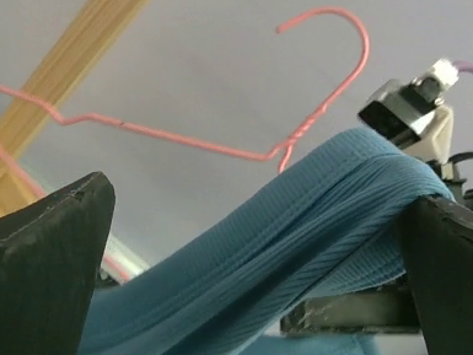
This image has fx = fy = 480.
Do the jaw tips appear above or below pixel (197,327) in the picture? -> above
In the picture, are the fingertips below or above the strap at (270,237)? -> above
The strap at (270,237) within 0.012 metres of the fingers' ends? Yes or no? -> no
